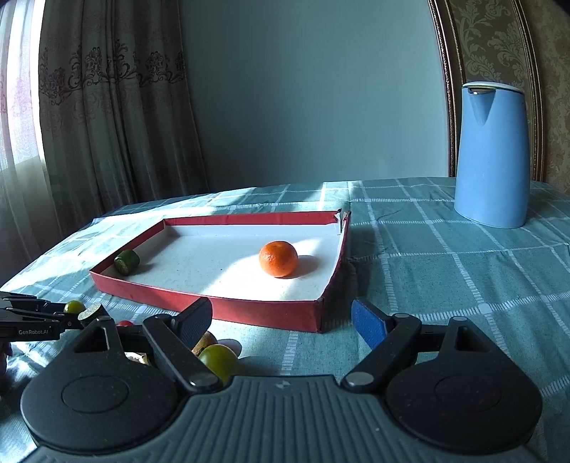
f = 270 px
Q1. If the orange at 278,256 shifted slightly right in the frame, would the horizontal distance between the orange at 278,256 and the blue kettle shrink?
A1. Yes.

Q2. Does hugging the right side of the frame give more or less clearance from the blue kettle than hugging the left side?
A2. Less.

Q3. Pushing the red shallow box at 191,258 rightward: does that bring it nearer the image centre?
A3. Yes.

